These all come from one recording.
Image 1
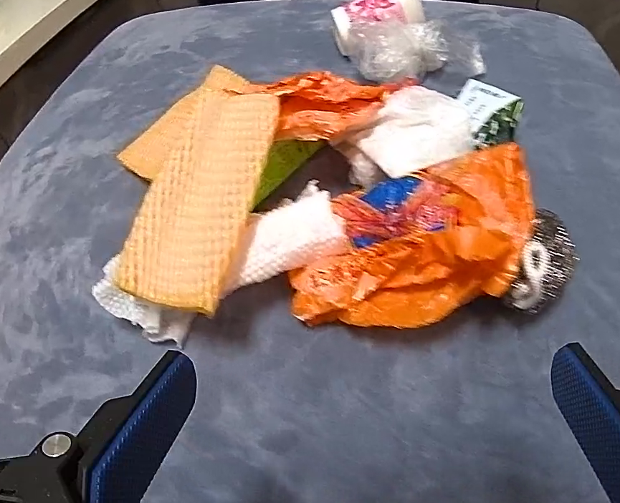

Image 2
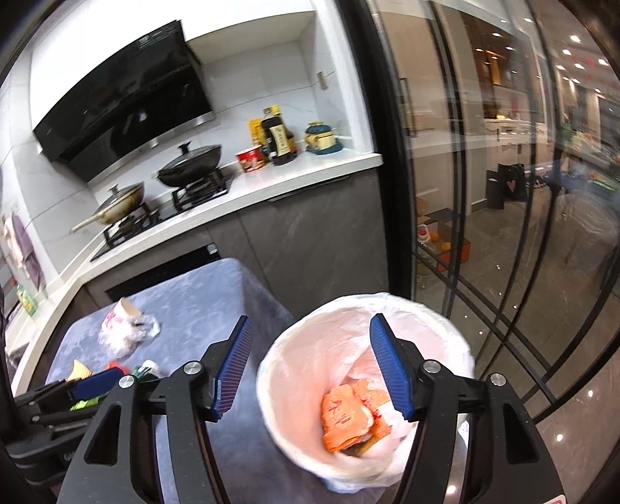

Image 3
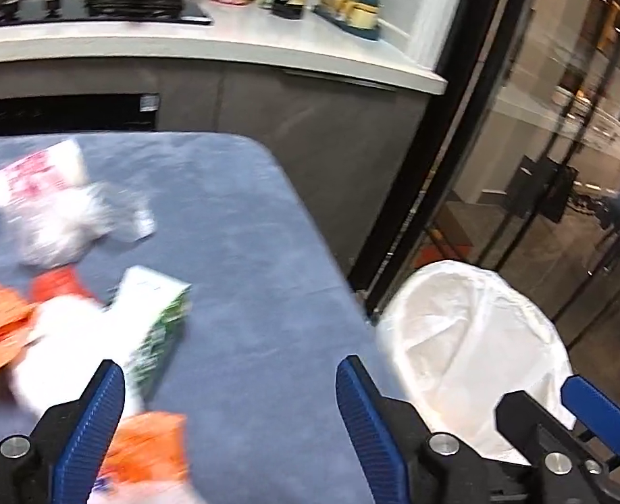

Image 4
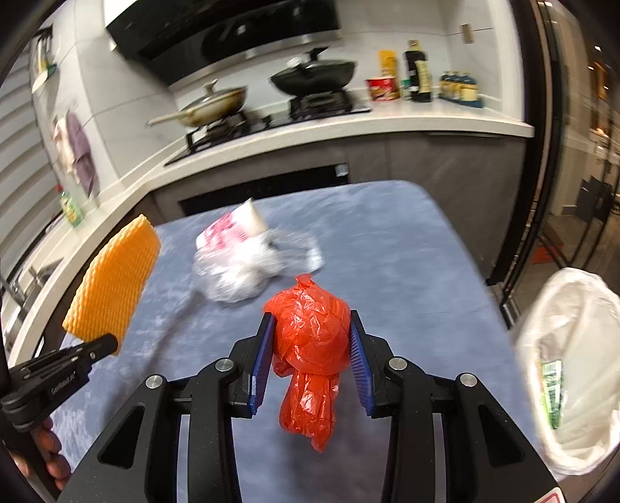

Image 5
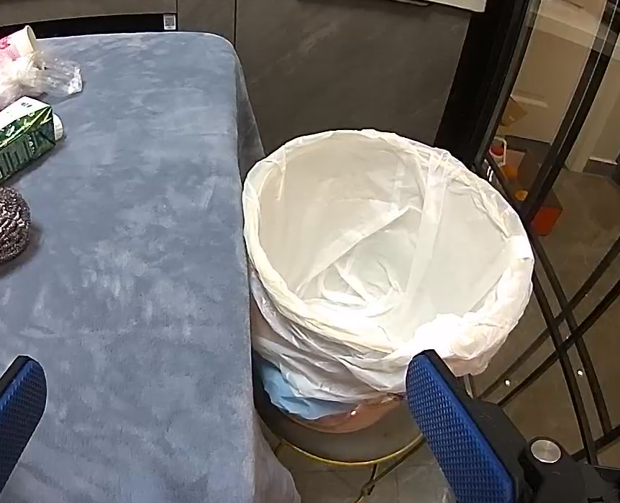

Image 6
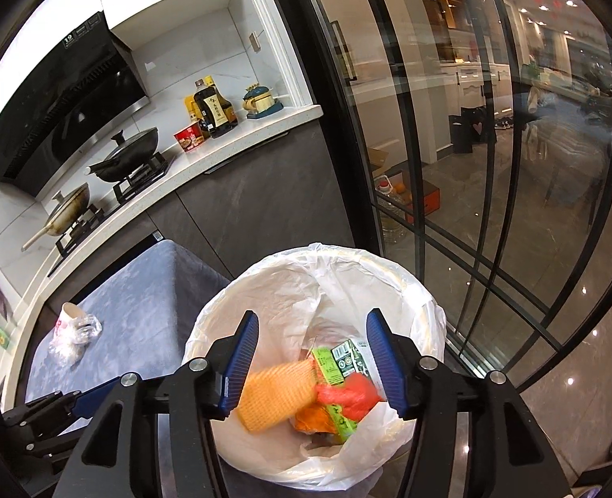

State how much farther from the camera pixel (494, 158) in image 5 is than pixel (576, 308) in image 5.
The depth of pixel (494, 158) in image 5 exceeds that of pixel (576, 308) in image 5 by 27.3 centimeters.

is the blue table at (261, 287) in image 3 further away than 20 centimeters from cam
Yes

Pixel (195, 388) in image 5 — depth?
Relative to the camera, pixel (195, 388) in image 5 sits at a depth of 24.8 centimeters.

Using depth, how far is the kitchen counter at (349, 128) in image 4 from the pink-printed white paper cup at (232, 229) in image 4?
The distance separating the kitchen counter at (349, 128) in image 4 and the pink-printed white paper cup at (232, 229) in image 4 is roughly 45.9 centimeters.

